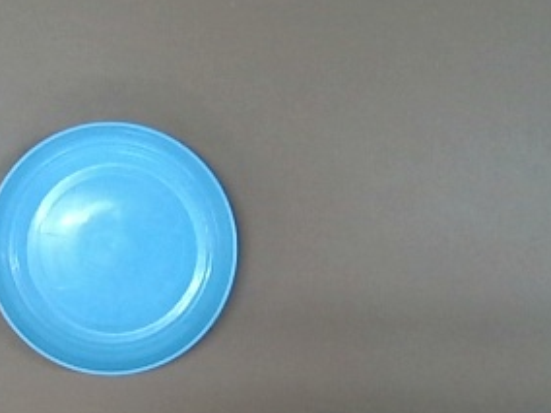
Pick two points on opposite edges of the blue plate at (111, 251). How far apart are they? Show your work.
Actual span ≈ 20.1 cm
Edge pixels: (110, 123), (110, 375)
Apparent span = 375 - 123 = 252 px
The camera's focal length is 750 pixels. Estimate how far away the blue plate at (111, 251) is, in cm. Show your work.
Depth = focal length * actual span / apparent span = 750 * 20.1 / 252 = 59.8 cm
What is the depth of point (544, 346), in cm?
64.4
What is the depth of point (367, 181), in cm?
62.6
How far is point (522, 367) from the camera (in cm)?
64.4
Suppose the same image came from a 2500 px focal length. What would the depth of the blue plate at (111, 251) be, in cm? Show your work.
Depth = focal length * actual span / apparent span = 2500 * 20.1 / 252 = 199.4 cm
